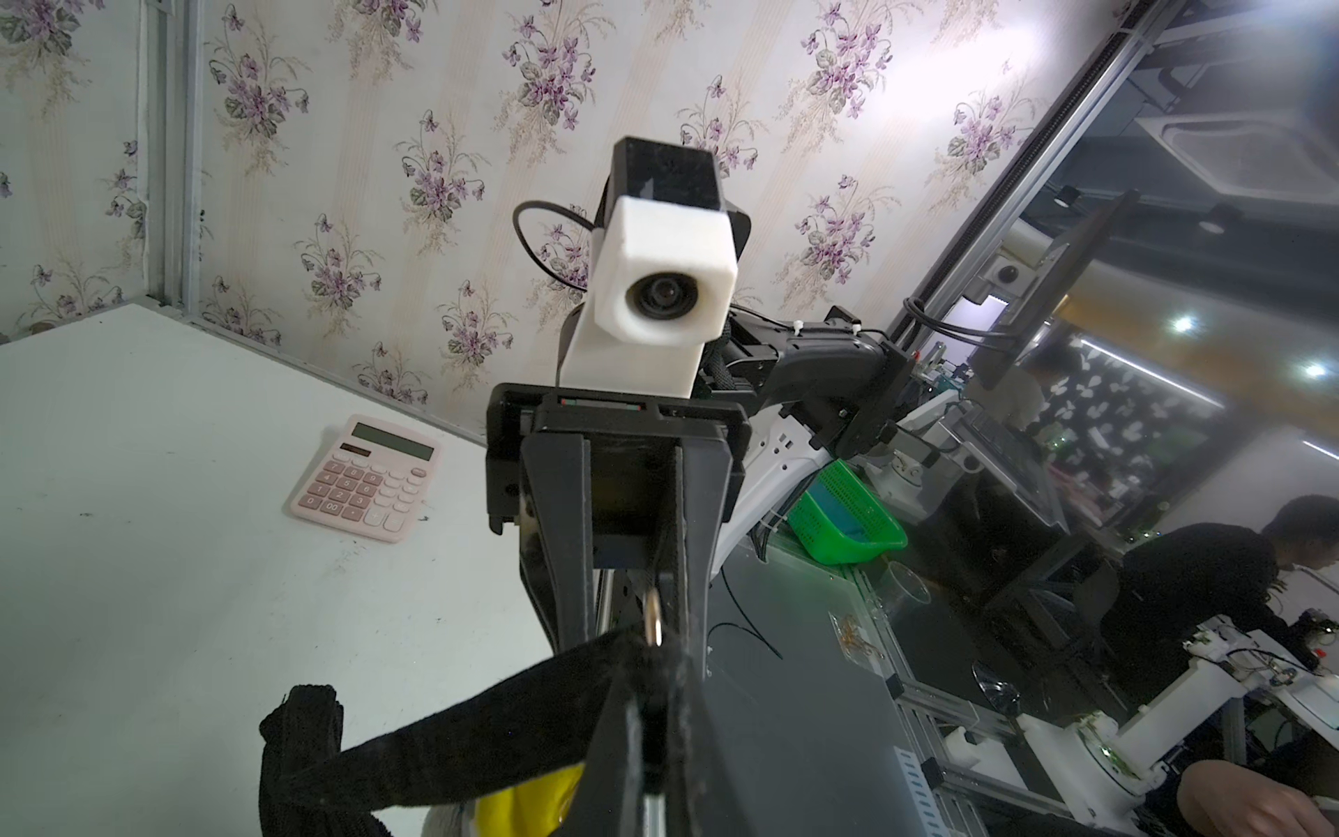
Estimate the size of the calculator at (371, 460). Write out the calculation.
Actual span ~ 15.0 cm
Edge pixels: (346, 531), (386, 422)
Span in the image = sqrt((386 - 346)**2 + (531 - 422)**2) = 116 px
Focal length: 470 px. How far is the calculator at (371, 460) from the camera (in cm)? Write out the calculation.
Depth = focal length * actual span / span in the image = 470 * 15.0 / 116 = 60.8 cm
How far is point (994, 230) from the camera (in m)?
0.650
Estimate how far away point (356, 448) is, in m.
0.589
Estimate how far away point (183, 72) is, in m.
0.582
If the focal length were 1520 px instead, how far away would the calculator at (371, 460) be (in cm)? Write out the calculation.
Depth = focal length * actual span / span in the image = 1520 * 15.0 / 116 = 196.6 cm
